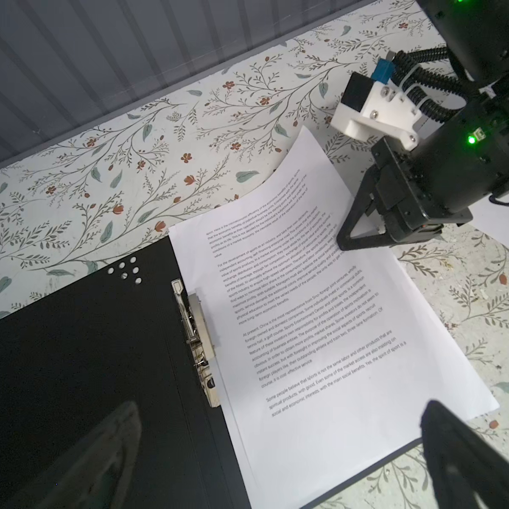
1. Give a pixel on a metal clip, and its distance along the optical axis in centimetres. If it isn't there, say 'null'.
(x=199, y=335), 30.0 cm
